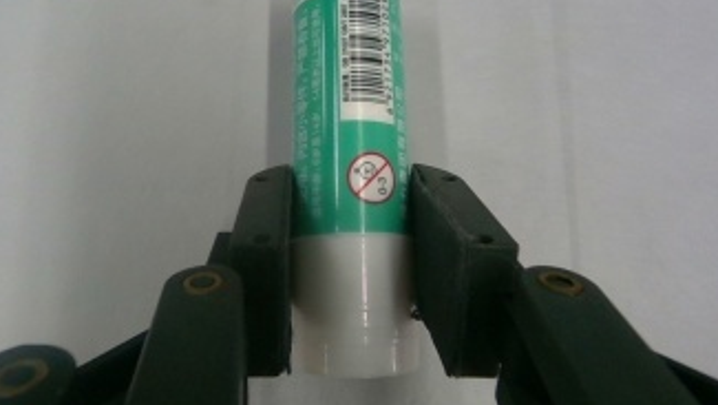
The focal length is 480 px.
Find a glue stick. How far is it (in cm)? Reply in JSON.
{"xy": [352, 333], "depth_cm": 8.2}
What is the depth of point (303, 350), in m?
0.087
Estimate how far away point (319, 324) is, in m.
0.085
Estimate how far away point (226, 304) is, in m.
0.064
